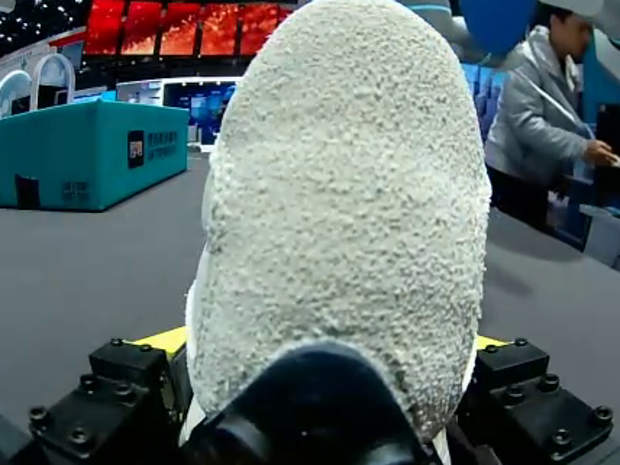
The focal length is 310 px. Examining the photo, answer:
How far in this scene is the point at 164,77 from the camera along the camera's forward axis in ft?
16.552

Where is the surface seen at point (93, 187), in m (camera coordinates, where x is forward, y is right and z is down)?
(0.316, -0.276, -0.052)

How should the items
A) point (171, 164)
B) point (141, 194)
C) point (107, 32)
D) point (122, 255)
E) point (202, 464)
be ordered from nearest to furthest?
point (202, 464), point (122, 255), point (141, 194), point (171, 164), point (107, 32)

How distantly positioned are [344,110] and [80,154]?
389 millimetres

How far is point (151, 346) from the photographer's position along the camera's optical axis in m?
0.080

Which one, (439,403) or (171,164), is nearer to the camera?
(439,403)

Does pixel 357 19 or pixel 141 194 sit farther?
pixel 141 194

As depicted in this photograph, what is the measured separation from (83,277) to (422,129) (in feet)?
0.771

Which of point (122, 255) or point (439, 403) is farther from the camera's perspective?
point (122, 255)

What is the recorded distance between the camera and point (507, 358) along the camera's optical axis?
0.226ft

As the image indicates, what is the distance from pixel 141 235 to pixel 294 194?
0.270m

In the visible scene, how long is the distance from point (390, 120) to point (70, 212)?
42.8 cm

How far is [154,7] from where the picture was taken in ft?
14.534

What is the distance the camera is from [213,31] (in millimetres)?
5001

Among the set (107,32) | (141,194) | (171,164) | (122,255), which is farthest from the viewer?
(107,32)

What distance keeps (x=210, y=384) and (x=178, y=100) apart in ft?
20.984

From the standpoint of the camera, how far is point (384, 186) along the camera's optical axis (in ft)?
0.191

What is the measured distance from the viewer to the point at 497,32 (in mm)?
172

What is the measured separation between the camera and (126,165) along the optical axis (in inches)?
15.07

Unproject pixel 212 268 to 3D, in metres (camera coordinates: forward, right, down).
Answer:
(0.063, -0.021, 0.008)

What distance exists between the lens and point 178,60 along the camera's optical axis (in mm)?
5015

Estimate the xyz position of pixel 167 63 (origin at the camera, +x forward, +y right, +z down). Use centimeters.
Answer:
(496.4, -291.1, -331.5)
